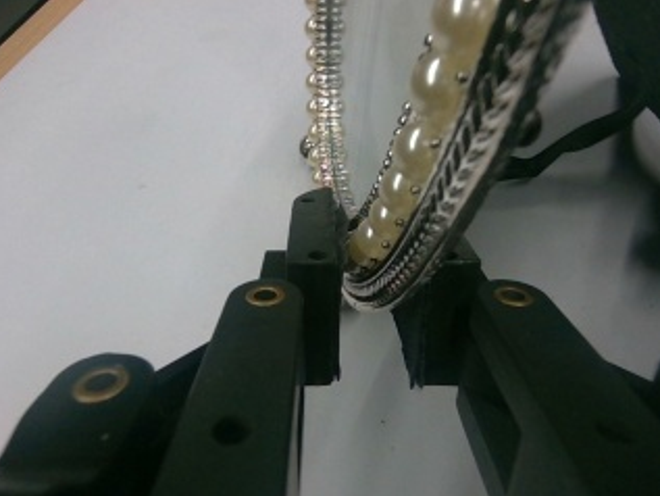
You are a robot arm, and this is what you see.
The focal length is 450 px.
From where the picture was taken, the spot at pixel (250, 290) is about 80 mm away.
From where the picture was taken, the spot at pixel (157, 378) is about 68 mm away.
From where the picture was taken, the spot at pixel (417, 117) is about 72 mm away.
